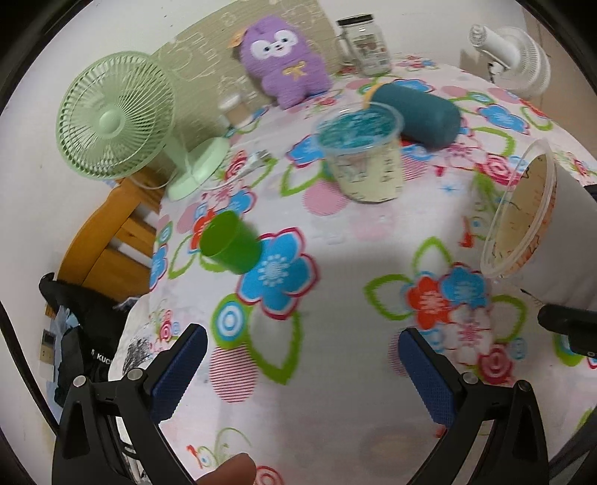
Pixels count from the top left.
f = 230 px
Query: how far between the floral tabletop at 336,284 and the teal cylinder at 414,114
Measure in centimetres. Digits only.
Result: 19.1
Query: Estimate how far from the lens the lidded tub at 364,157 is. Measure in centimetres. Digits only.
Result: 15.1
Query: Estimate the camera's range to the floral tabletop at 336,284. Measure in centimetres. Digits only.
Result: 18.7
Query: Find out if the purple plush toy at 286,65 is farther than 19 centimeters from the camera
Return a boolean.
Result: True
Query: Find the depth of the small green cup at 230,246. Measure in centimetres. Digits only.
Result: 20.1
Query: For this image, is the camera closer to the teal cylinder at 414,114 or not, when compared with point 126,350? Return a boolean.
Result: True
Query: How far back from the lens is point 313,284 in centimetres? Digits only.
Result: 19.6
